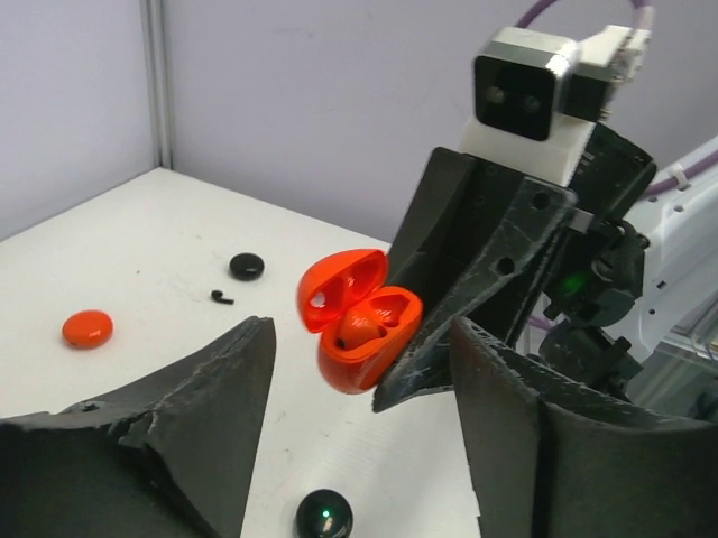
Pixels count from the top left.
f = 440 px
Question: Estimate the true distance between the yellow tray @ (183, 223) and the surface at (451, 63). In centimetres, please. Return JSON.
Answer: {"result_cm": null}

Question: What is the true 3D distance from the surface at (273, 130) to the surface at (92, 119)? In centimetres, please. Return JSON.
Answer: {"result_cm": 28.6}

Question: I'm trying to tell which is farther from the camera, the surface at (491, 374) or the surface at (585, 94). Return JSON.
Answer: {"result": "surface at (585, 94)"}

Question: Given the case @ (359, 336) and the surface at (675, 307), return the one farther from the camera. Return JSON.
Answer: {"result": "surface at (675, 307)"}

